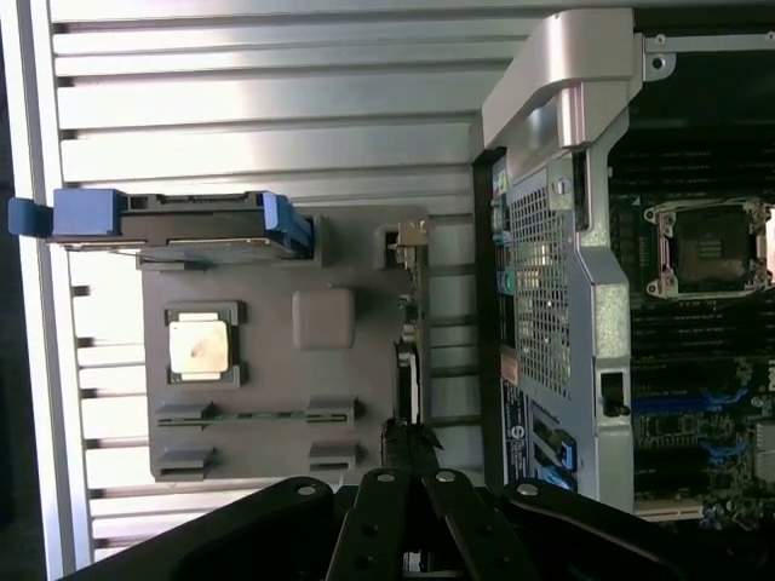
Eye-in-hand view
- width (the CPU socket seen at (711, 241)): 8 cm.
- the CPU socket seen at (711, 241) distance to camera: 36 cm.
